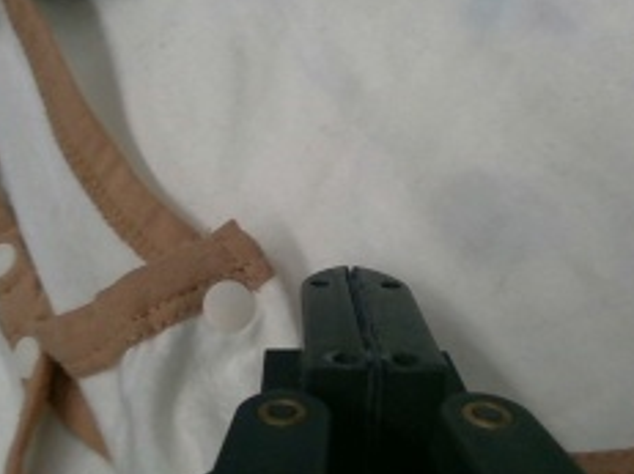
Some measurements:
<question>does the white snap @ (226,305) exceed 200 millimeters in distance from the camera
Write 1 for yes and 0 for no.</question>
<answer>0</answer>
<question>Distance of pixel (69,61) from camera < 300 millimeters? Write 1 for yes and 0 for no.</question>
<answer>1</answer>
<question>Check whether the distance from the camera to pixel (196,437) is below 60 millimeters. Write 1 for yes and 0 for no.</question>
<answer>0</answer>
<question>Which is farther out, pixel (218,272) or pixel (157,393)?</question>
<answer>pixel (218,272)</answer>
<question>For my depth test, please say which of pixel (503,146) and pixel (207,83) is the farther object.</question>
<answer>pixel (207,83)</answer>
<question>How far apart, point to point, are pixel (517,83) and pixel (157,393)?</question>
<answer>about 98 millimeters</answer>
